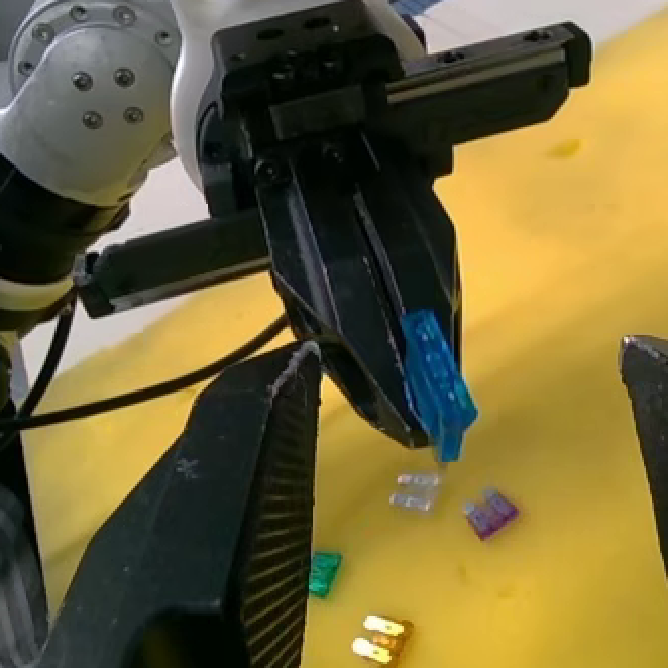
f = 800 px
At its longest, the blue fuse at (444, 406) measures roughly 20 mm.
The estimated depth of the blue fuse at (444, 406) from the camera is 103 mm.
